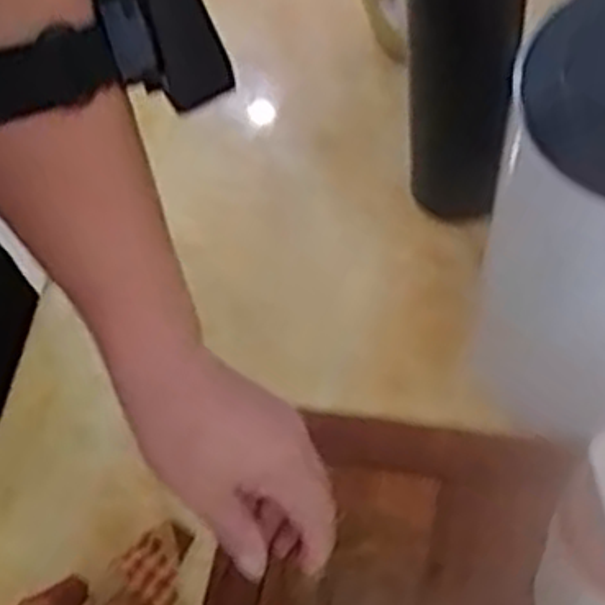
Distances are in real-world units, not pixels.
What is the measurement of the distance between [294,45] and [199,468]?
1.663 feet

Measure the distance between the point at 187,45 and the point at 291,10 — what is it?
1.487 ft

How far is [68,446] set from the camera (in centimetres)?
62.8

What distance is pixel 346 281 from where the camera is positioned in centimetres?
62.7

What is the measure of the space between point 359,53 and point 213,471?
45.4 centimetres

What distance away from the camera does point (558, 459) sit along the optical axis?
1.870 ft

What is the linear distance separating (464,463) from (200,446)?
194mm

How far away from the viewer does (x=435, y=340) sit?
2.071 feet

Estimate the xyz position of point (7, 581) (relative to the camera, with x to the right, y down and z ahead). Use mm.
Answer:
(-171, 163, 590)

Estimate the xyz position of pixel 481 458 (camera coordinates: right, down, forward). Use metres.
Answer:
(0.106, 0.092, 0.586)

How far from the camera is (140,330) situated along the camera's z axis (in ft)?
1.465

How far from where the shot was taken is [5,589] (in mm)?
590

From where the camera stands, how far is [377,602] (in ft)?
1.780

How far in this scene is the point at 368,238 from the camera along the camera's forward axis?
65.2 centimetres

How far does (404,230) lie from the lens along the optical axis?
0.683 m

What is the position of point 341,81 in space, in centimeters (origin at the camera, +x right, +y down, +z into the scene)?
(3.4, -17.4, 85.0)

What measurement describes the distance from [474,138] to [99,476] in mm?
297
